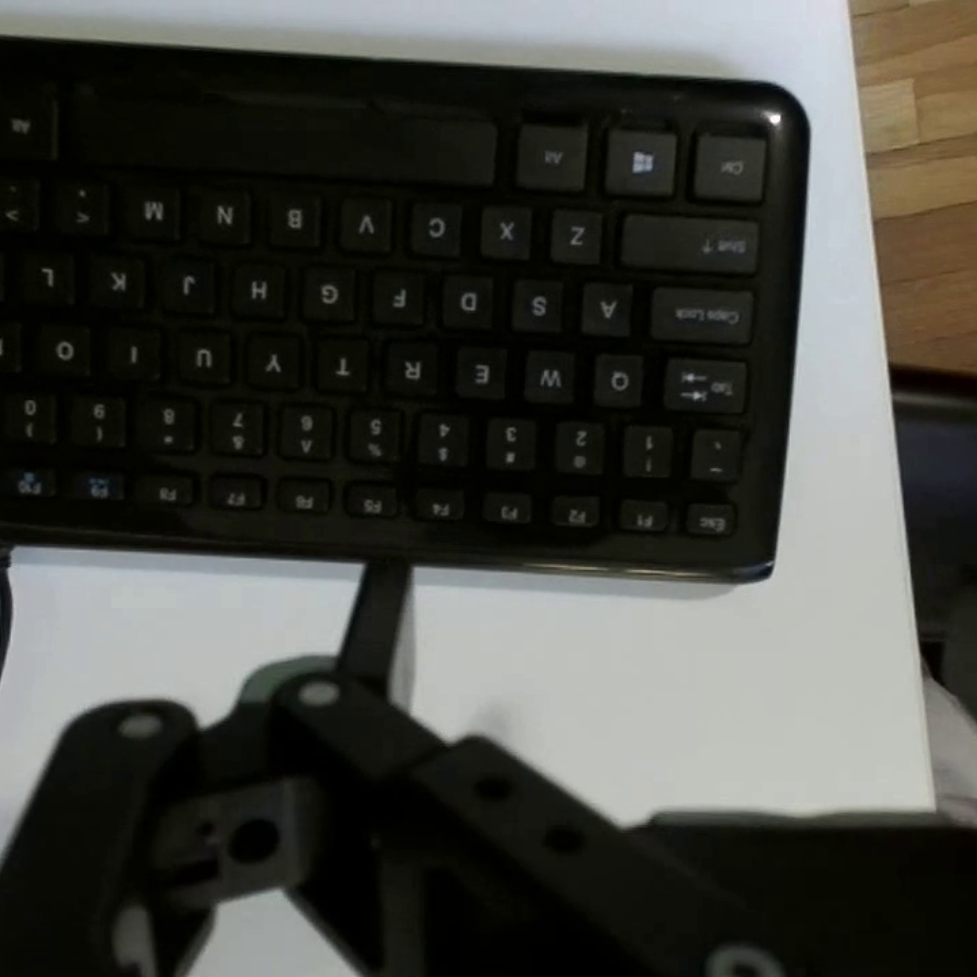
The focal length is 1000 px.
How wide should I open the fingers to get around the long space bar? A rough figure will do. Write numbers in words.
eighteen millimetres
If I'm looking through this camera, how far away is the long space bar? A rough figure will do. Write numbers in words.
two hundred sixty-seven millimetres
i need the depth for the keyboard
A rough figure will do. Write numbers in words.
two hundred seventy-one millimetres
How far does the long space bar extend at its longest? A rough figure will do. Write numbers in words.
one hundred thirteen millimetres
